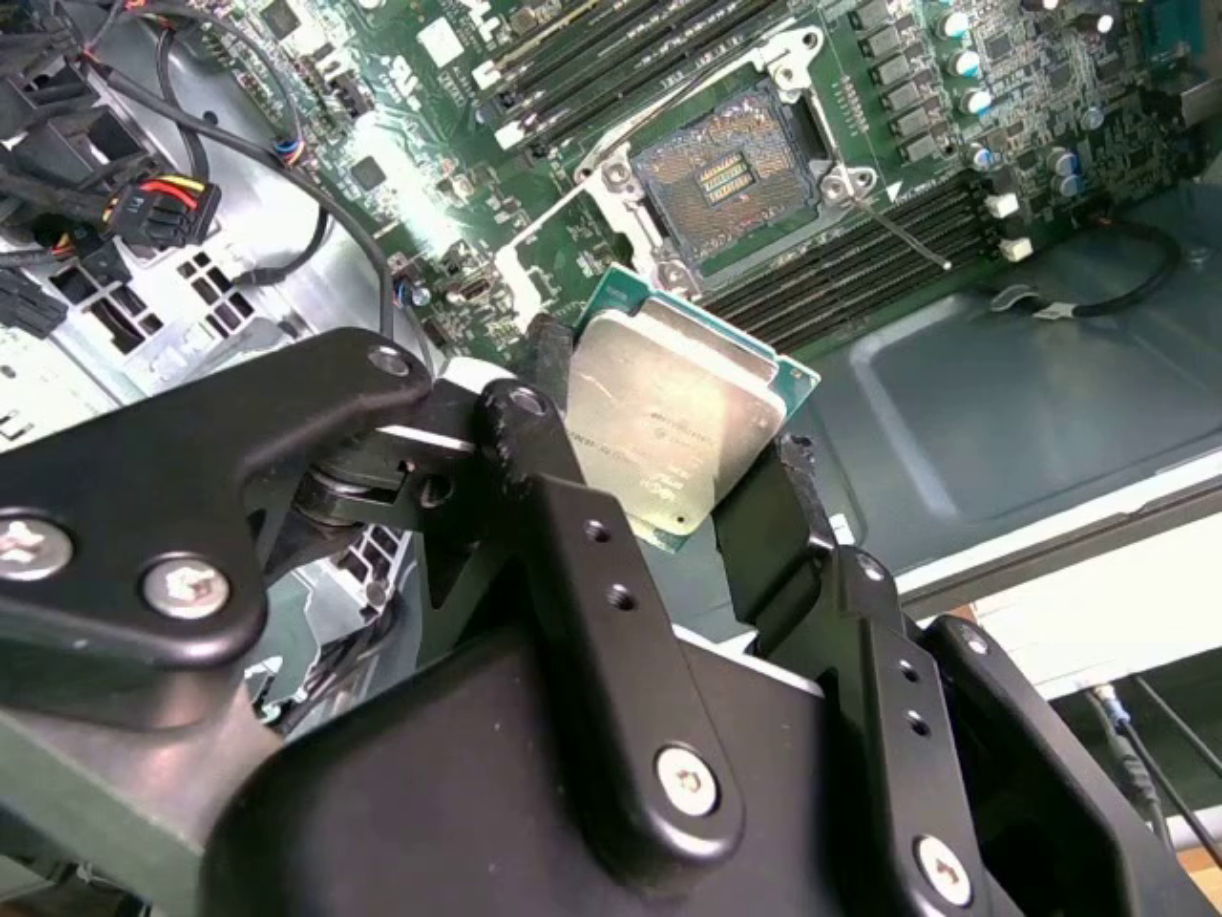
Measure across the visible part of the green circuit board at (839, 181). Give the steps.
Actual span ≈ 33.6 cm
Edges: (319, 181), (1175, 181)
Span in the image = 1175 − 319 = 856 px
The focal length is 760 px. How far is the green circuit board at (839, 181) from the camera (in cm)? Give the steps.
Distance from the camera = focal length × actual span / span in the image = 760 × 33.6 / 856 = 29.8 cm
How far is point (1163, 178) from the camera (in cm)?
29.1
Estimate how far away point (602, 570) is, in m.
0.08
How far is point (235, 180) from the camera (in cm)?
31.3
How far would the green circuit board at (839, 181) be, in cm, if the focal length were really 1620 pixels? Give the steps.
Distance from the camera = focal length × actual span / span in the image = 1620 × 33.6 / 856 = 63.6 cm
